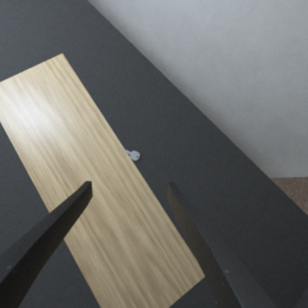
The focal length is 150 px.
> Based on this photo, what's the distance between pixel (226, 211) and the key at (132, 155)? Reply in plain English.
Roughly 27.5cm in a straight line.
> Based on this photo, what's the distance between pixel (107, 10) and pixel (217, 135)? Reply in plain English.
Roughly 96.9cm in a straight line.
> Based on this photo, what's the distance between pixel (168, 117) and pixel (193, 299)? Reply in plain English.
Roughly 43.9cm in a straight line.
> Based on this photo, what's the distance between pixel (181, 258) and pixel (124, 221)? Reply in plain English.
Roughly 15.8cm in a straight line.
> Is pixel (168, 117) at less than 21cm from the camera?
No
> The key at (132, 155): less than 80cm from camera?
Yes
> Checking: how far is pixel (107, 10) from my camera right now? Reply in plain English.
Depth: 82.8cm.
